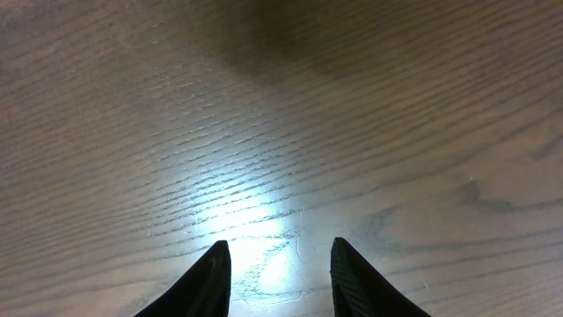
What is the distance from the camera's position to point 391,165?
0.613 ft

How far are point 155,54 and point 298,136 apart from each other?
9.6 cm

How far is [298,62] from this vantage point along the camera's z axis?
165 millimetres

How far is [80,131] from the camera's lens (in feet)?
0.563

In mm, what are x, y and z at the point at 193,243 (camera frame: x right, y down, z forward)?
(-59, 60, 197)

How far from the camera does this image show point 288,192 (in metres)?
0.189

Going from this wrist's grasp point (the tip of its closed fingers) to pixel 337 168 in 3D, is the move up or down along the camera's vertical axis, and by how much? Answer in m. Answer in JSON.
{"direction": "up", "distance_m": 0.028}

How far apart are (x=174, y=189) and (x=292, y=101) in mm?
94

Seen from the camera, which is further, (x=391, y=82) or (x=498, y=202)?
(x=498, y=202)

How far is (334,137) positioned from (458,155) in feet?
0.277

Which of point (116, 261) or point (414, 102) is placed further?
point (116, 261)

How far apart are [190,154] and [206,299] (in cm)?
12.1

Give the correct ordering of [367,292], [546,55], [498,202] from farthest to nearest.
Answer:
[498,202], [546,55], [367,292]

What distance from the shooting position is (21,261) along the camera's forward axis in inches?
7.70

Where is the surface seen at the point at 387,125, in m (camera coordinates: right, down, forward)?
(0.068, -0.020, 0.179)

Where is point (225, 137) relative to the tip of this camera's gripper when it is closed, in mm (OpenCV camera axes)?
(-33, -47, 82)

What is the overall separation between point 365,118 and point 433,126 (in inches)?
1.76

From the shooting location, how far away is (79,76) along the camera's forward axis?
162mm

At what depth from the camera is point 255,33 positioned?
0.525 feet

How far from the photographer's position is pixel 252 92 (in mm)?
170

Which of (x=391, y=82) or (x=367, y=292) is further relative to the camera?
(x=391, y=82)

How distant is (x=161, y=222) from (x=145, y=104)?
0.257ft

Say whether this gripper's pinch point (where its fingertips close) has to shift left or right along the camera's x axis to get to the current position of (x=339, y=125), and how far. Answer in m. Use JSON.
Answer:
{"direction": "right", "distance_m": 0.038}

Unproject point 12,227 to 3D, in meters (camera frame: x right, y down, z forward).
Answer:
(-0.177, 0.047, 0.188)

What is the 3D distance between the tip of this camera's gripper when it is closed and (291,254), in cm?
11.4

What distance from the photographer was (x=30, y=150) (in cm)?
17.3

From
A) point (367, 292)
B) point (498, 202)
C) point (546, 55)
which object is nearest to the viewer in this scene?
point (367, 292)
